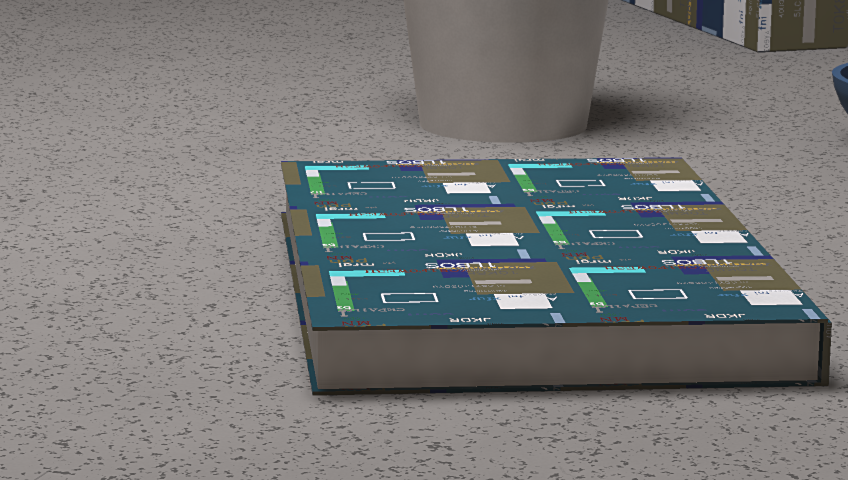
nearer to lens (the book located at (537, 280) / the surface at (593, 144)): the book located at (537, 280)
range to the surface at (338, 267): 681 millimetres
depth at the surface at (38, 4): 1229 millimetres
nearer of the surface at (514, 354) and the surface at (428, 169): the surface at (514, 354)
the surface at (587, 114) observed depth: 948 millimetres
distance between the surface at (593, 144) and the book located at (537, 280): 261 millimetres
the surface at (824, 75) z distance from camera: 1066 millimetres
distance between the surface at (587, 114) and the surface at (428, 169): 161 millimetres
